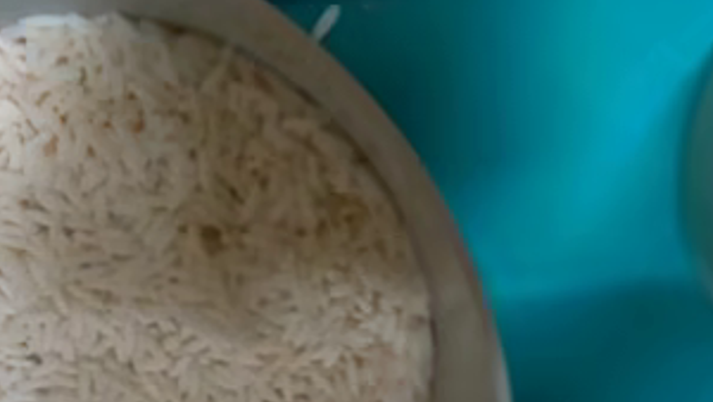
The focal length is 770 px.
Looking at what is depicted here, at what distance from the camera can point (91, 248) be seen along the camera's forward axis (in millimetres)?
128

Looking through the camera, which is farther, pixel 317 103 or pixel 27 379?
pixel 27 379

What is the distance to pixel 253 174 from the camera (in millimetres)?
120

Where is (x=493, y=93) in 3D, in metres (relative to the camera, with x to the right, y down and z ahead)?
(0.022, -0.017, 0.123)

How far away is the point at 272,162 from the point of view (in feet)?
0.39

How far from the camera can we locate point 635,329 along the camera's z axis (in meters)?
0.13

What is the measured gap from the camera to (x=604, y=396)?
0.424ft

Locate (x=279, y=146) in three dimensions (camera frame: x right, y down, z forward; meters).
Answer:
(-0.011, -0.008, 0.118)

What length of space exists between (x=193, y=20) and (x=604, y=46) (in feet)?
0.20

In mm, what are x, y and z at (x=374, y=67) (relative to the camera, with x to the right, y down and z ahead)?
(3, -21, 125)

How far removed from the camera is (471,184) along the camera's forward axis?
12.6 centimetres

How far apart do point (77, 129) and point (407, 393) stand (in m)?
0.06

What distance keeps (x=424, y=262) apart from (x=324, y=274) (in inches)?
0.63

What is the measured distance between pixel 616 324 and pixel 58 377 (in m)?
0.09

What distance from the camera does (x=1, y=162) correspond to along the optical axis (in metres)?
0.13

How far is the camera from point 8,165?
0.420ft

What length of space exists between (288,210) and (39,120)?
0.04 meters

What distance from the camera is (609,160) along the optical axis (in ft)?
0.40

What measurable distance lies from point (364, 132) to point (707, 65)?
5.6 cm
